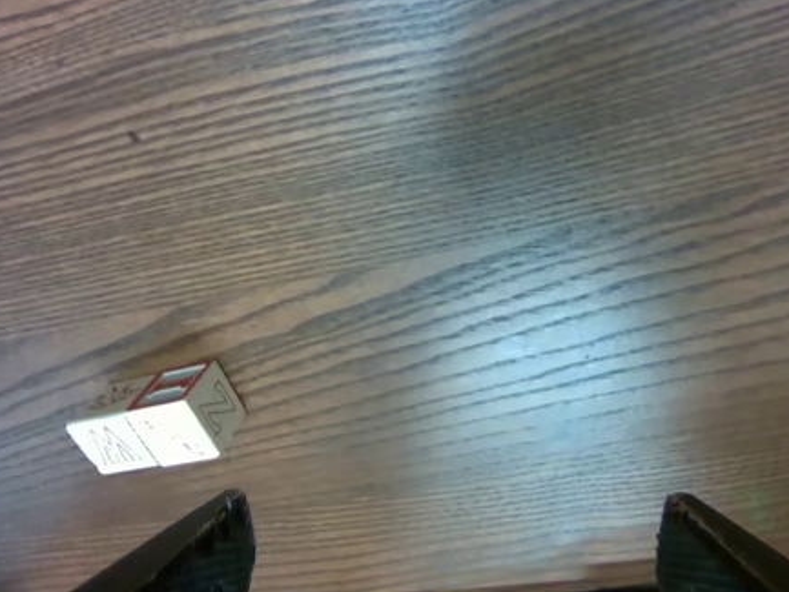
What's the minimum gripper opening that fits around the white block at [163, 421] (m)? -> 0.039 meters wide.
What's your best estimate of how long the white block at [163, 421] is (m)? -> close to 0.068 meters
